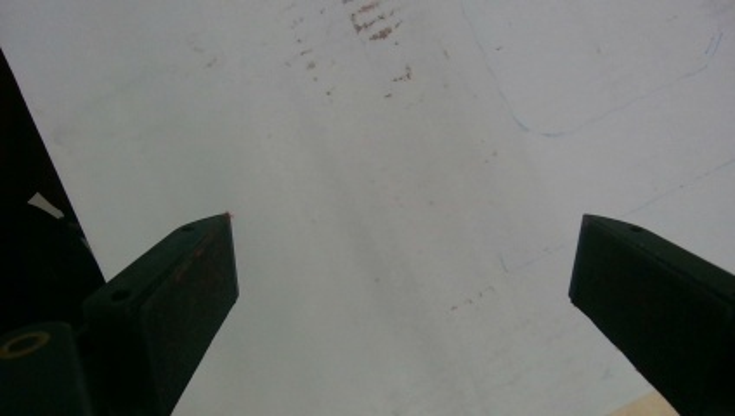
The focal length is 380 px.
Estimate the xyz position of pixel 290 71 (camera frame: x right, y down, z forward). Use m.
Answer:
(-0.053, -0.094, 0.260)

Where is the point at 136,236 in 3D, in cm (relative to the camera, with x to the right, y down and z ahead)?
(-15.6, 2.0, 25.2)

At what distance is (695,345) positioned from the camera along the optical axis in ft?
0.21

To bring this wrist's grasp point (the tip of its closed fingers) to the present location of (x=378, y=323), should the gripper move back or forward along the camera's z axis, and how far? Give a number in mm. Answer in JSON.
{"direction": "forward", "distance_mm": 148}

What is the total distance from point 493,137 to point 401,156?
6.8cm

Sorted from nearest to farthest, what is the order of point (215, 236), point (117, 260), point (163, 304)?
1. point (163, 304)
2. point (215, 236)
3. point (117, 260)

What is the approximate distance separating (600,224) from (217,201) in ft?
0.76

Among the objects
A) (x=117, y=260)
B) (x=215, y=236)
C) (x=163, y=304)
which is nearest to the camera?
(x=163, y=304)

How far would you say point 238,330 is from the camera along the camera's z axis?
25.5 centimetres

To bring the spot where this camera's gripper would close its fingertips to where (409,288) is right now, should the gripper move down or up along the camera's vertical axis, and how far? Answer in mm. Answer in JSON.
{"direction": "down", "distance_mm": 50}

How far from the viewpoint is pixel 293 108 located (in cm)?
26.0

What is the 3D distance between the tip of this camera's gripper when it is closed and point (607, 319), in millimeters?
57

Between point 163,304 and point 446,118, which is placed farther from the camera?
point 446,118

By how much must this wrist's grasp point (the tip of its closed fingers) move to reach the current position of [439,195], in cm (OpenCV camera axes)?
(4.2, -1.5, 15.3)

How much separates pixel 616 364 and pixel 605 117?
18.0cm

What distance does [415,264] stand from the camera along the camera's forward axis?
26.3 centimetres

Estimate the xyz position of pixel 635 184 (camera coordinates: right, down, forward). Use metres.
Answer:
(0.197, -0.017, 0.275)

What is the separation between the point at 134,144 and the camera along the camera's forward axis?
0.25m

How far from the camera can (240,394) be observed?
254 millimetres

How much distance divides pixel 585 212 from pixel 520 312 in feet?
0.28

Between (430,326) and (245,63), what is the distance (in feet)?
0.73

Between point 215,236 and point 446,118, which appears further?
point 446,118

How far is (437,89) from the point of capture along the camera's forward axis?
0.873ft

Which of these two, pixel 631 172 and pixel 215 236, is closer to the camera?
pixel 215 236

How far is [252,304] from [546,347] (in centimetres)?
20.9

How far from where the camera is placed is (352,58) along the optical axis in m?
0.26

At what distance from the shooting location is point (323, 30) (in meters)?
0.26
